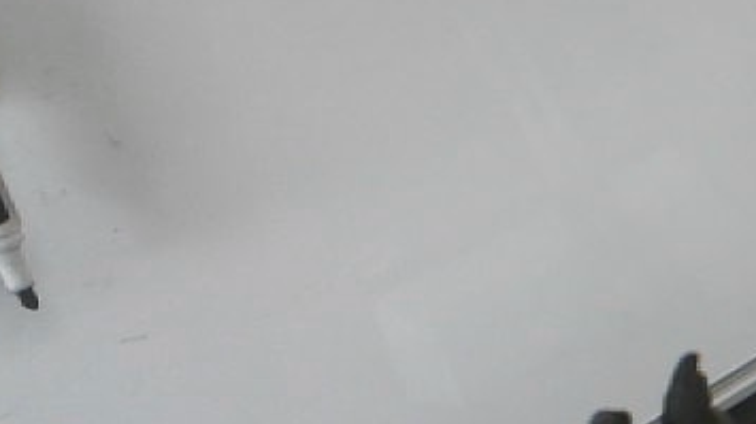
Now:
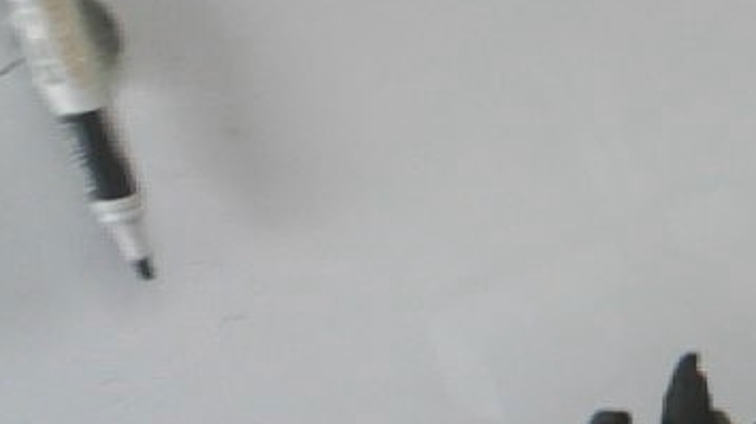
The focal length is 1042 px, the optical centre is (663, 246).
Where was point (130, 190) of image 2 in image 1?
[4, 217]
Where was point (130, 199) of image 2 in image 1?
[4, 226]
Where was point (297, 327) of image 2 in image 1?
[206, 341]
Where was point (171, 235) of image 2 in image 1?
[55, 259]
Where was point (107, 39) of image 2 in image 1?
out of view
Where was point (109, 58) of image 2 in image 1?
out of view
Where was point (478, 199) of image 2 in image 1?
[387, 195]
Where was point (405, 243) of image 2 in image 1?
[314, 247]
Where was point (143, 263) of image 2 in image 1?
[27, 292]
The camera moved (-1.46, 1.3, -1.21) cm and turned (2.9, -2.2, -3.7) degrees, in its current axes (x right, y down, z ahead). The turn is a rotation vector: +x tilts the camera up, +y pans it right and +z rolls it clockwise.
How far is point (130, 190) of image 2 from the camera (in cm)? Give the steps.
Match in image 1: (4, 217)
Lens distortion: small
Without the rotation = (4, 217) rotated by (-2.9, 2.2, 3.7) degrees = (61, 230)
Shift in x = 61 − 130 = -69 px
Pixels from centre = 61 − 663 = -602 px
Depth = (focal length × move right − pixels from centre × move ahead) ÷ shift = (1042 × (-1.46) − (-602) × (-1.21)) ÷ (-69) = (-1521.32 − 728.42) ÷ (-69) = -2249.74 ÷ (-69) = 32.6 cm
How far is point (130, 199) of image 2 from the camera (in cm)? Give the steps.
Match in image 1: (4, 226)
Lens distortion: small
Without the rotation = (4, 226) rotated by (-2.9, 2.2, 3.7) degrees = (60, 238)
Shift in x = 60 − 130 = -70 px
Pixels from centre = 60 − 663 = -603 px
Depth = (focal length × move right − pixels from centre × move ahead) ÷ shift = (1042 × (-1.46) − (-603) × (-1.21)) ÷ (-70) = (-1521.32 − 729.63) ÷ (-70) = -2250.95 ÷ (-70) = 32.2 cm
